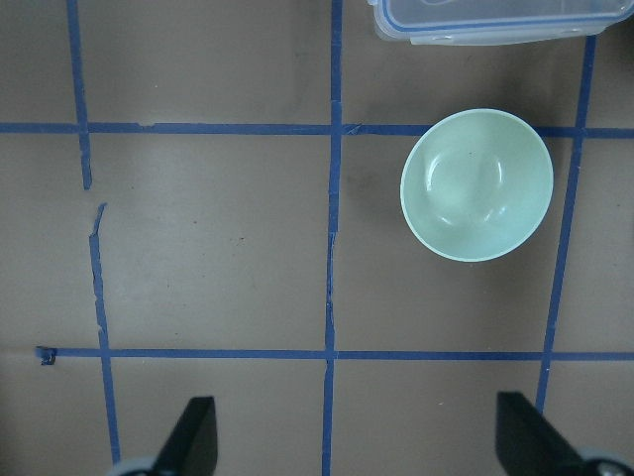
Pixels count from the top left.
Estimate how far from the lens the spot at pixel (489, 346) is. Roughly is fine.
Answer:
0.51 meters
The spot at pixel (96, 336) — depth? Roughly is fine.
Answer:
0.50 meters
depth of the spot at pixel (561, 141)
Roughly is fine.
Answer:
0.45 meters
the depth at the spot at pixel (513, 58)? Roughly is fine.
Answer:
0.44 meters
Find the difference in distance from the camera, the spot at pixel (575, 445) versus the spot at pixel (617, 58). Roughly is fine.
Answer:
0.10 meters
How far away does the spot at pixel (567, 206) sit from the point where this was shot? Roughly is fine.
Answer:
0.47 meters
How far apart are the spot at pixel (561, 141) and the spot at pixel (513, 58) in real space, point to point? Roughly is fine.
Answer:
0.10 meters
